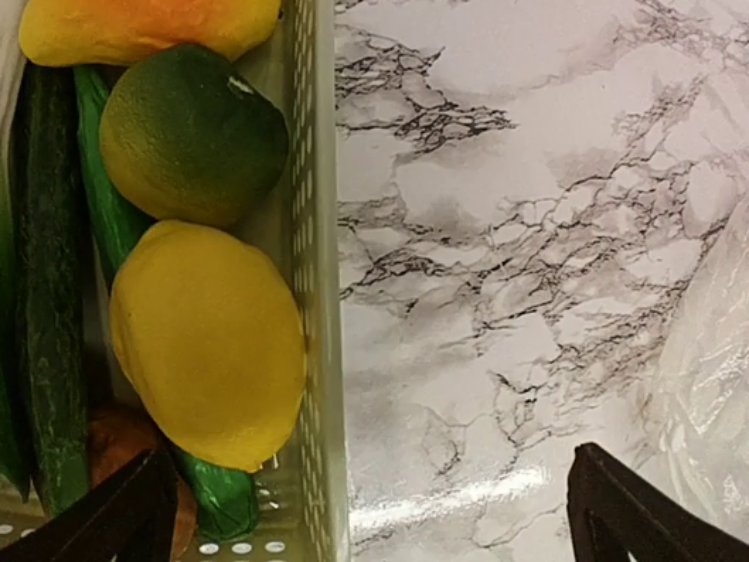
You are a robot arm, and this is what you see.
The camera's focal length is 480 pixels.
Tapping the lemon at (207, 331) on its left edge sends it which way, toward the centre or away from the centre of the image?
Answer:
toward the centre
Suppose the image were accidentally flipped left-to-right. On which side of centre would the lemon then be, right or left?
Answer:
right
